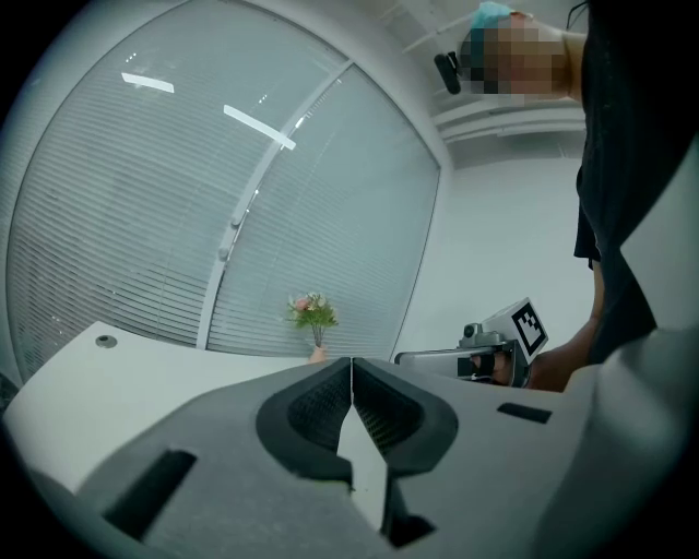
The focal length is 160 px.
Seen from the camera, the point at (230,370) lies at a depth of 39.4 centimeters.
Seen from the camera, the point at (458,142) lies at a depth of 136.9 centimeters.
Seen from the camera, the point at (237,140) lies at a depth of 40.1 centimeters.
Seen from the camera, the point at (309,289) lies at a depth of 66.1 centimeters.
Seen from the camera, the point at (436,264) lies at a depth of 115.6 centimeters.
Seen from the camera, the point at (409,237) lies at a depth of 102.6 centimeters.
